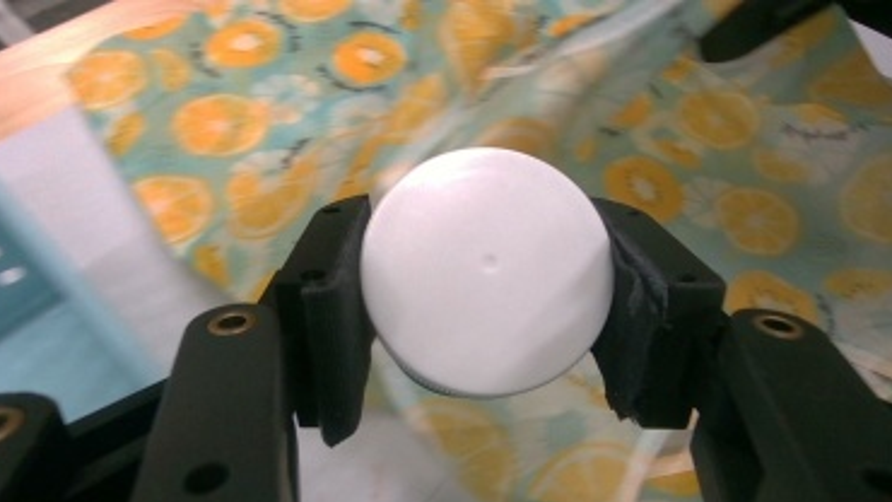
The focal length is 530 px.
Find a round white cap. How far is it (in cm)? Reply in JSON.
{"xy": [485, 269], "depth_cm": 8.4}
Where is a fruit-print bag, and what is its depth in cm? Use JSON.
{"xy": [268, 104], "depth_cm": 31.3}
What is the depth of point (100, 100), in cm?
29.4
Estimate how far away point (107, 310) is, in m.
0.246
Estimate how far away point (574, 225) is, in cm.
8.8
